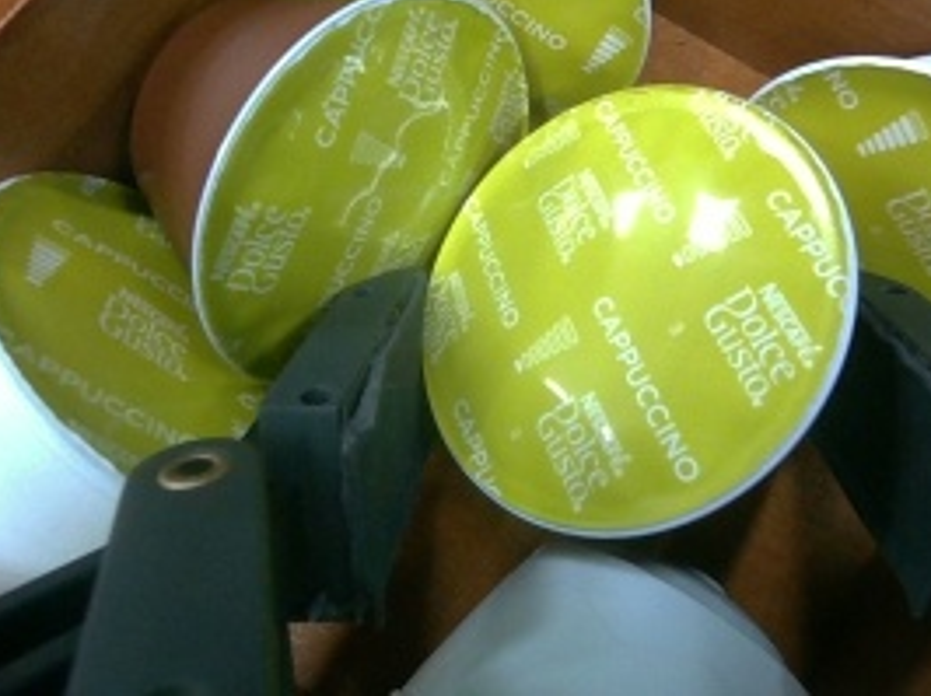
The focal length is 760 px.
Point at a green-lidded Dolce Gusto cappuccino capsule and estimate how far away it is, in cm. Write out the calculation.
Location: (642, 306)
Edges: (640, 89), (640, 533)
Size in the image = 533 - 89 = 444 px
Physical size: about 4.3 cm
Distance from the camera = focal length * physical size / size in the image = 760 * 4.3 / 444 = 7.4 cm
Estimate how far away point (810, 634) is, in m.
0.112
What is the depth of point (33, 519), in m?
0.069
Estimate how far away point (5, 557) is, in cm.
7.0
